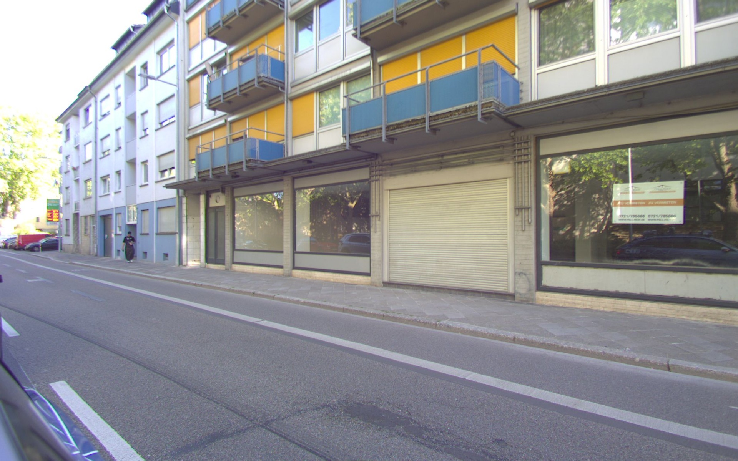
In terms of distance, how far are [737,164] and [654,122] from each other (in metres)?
4.26

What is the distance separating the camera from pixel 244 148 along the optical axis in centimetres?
1233

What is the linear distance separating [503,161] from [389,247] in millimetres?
3620

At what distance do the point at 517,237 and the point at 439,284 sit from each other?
222 centimetres

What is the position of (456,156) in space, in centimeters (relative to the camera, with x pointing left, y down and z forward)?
(-216, -165, 889)

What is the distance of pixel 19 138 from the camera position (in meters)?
74.7

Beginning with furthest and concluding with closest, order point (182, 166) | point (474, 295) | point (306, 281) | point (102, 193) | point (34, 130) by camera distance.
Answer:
1. point (34, 130)
2. point (102, 193)
3. point (182, 166)
4. point (306, 281)
5. point (474, 295)

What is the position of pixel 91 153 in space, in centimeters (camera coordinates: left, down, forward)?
(2147, -583, 3027)

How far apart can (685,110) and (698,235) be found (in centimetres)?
1416

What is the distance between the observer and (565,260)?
7461mm

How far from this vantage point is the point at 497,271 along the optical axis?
838 centimetres

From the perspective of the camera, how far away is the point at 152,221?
2132cm

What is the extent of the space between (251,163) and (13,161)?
85.5m

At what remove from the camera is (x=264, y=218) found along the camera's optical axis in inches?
667

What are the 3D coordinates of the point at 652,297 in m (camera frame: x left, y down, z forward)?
(-4.94, 1.14, 6.55)

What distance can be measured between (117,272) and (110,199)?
11.1m

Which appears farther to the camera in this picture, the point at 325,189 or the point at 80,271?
the point at 80,271

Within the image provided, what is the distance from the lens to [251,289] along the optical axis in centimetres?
1092

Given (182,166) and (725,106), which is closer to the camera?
(725,106)

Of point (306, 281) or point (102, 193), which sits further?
point (102, 193)

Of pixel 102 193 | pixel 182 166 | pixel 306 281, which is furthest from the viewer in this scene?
pixel 102 193

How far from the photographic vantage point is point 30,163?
2853 inches

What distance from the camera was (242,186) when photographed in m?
15.3
